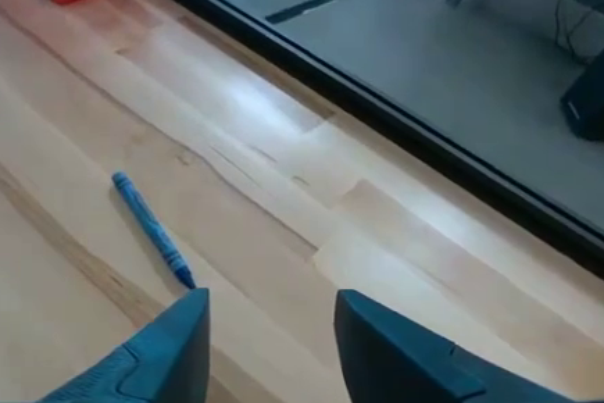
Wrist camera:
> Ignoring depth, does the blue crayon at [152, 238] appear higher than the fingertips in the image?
Yes.
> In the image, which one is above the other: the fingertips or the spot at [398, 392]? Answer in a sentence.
The fingertips appear above the spot at [398, 392] in the image.
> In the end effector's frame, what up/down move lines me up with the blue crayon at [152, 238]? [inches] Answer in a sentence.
You'd move 1.4 inches down.
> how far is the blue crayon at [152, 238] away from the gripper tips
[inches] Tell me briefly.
About 6.5 inches.
